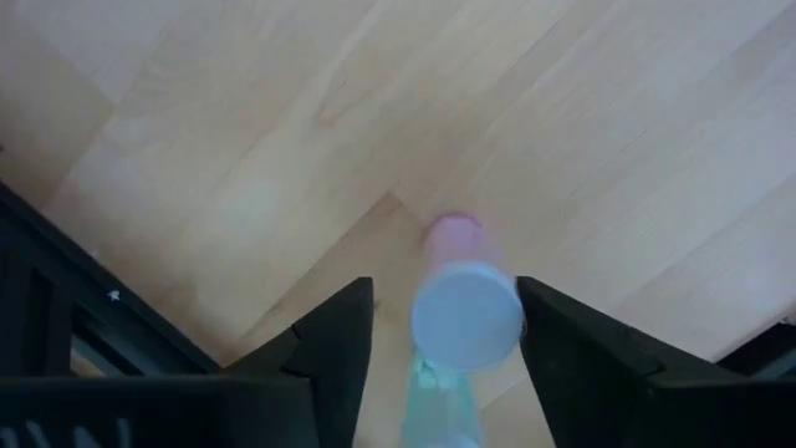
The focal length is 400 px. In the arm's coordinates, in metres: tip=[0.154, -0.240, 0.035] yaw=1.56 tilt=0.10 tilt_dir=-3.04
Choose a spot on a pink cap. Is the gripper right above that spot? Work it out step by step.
Pink cap: at (463, 299)
Going straight down, the gripper lands at: (438, 298)
Error right in the picture ≈ 0.004 m
Error up in the picture ≈ 0.009 m
Picture right, in the arm's axes = (cos(yaw), sin(yaw)) = (cos(1.56), sin(1.56)) = (0.011, 1.000)
Picture up, in the arm's axes = (-sin(yaw), cos(yaw)) = (-1.000, 0.011)
Move = error right × picture right + error up × picture up = 0.004 × (0.011, 1.000) + 0.009 × (-1.000, 0.011) = (-0.009, 0.004) m
Target = tip + move = (0.154, -0.240) + (-0.009, 0.004) = (0.145, -0.236) m
Distance to move = √((-0.009)² + 0.004²) = 0.010 m
Lined up (within 0.02 m)? 0.010 < 0.02, so yes
